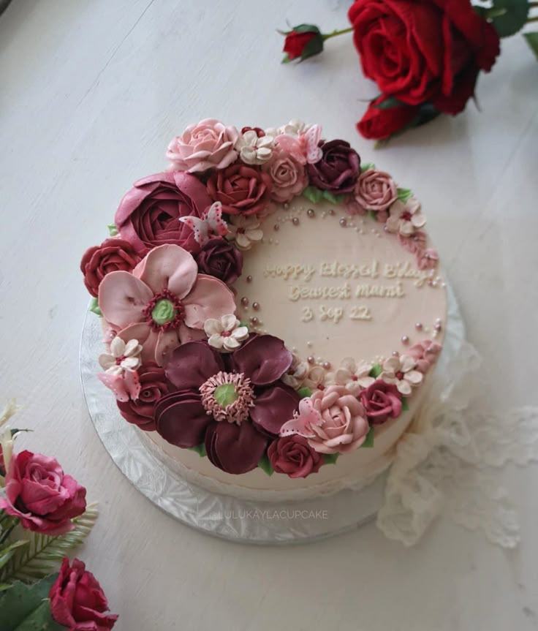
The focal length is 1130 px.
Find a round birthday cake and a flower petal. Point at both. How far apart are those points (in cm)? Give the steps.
Round birthday cake: pixel (268, 312), depth ≈ 60.0 cm
Flower petal: pixel (123, 298), depth ≈ 57.4 cm
Gap in the image plane ≈ 7.4 cm
Depth gap = 60.0 - 57.4 = 2.6 cm
Total distance = √(gap in the image plane² + depth gap²) = √(7.4² + 2.6²) = 7.8 cm
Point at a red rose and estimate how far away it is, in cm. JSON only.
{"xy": [145, 397], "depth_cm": 56.2}
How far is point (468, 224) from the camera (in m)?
0.717
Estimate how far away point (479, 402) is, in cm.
66.7
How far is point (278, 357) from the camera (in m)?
0.566
